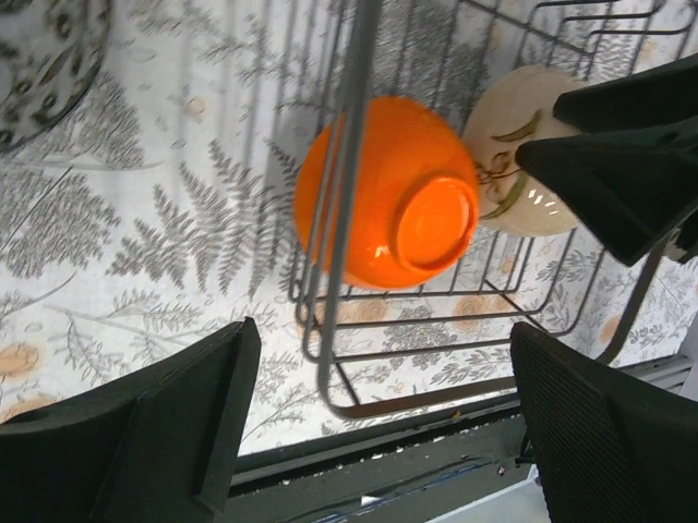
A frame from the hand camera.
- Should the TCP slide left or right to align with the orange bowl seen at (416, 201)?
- Hmm, right.
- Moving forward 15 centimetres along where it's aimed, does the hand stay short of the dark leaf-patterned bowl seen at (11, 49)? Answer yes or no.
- no
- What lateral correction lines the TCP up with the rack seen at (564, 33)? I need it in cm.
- Just about 13.4 centimetres to the right.
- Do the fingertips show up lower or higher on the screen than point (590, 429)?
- In the image, the fingertips appear higher than point (590, 429).
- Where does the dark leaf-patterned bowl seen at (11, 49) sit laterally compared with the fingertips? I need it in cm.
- It comes to 13.5 centimetres to the left.
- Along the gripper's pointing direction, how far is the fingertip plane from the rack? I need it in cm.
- Roughly 27.8 centimetres.
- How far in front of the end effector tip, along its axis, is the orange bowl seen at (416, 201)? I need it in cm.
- Roughly 9.6 centimetres.
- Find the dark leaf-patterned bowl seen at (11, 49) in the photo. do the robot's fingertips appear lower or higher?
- In the photo, the robot's fingertips appear lower than the dark leaf-patterned bowl seen at (11, 49).
